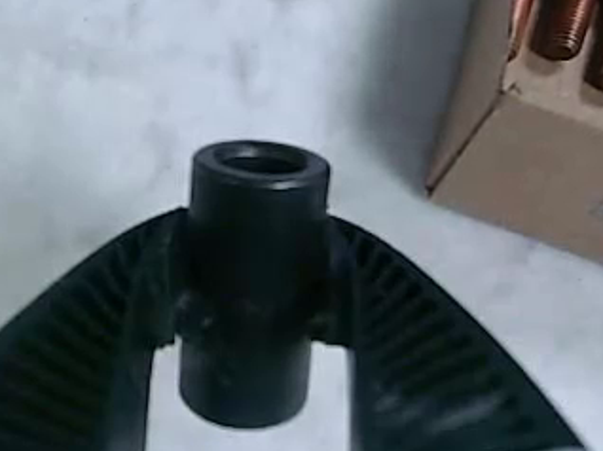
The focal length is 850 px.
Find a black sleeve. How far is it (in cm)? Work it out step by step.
Location: (247, 271)
Edge pixels: (261, 141), (261, 427)
Size in pixels = 427 - 141 = 286 px
Real size: about 4.4 cm
Distance from the camera = focal length * real size / size in pixels = 850 * 4.4 / 286 = 13.1 cm
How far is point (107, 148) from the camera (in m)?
0.21
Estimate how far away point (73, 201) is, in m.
0.20
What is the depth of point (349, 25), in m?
0.24
